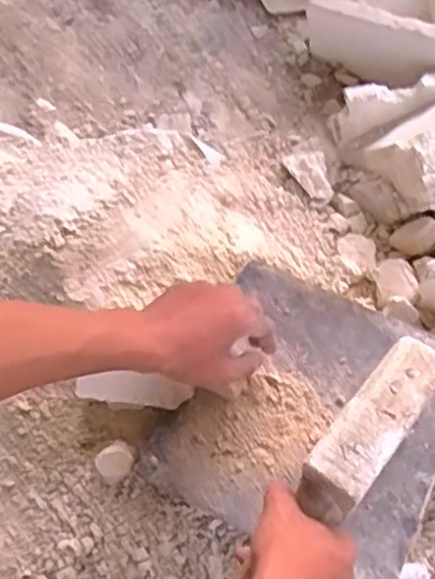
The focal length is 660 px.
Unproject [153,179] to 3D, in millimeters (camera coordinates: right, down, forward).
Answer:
(-71, -121, 747)

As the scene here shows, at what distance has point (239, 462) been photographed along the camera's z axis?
23.03 inches

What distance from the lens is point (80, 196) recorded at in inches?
26.98

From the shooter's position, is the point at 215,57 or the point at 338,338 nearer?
the point at 338,338

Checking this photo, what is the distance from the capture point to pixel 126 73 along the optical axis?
897mm

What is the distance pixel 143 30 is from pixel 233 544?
2.196ft

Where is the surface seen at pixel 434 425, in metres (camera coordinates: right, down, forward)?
(0.198, 0.124, 0.591)

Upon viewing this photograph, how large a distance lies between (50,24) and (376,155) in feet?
1.61

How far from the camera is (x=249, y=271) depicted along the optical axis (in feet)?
2.18

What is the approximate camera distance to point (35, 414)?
24.57 inches

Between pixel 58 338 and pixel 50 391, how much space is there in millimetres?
228

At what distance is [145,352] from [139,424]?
0.16 m

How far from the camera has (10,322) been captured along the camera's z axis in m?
0.38

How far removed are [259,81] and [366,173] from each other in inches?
7.92

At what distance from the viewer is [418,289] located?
0.68 m

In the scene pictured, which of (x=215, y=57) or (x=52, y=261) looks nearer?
(x=52, y=261)

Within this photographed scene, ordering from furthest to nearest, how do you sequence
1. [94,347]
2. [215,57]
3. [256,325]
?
[215,57], [256,325], [94,347]

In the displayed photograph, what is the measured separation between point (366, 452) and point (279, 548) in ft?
0.31

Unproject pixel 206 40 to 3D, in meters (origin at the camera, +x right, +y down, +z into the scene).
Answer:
(-0.014, -0.330, 0.912)

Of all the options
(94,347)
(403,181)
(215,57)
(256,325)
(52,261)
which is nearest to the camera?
(94,347)

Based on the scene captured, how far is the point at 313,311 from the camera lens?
0.64 meters

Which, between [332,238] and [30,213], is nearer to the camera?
[30,213]

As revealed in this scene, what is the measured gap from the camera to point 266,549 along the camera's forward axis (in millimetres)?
444
